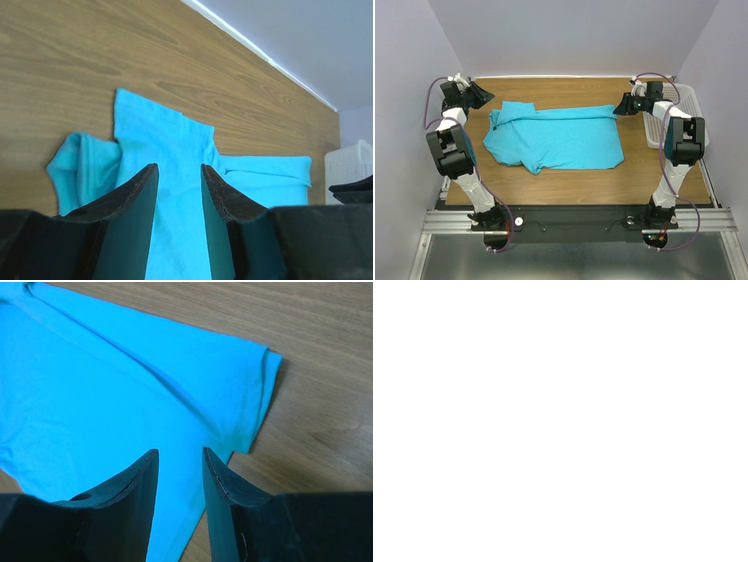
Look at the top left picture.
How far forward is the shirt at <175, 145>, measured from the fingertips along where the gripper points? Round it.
11 cm.
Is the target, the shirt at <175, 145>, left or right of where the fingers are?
Left.
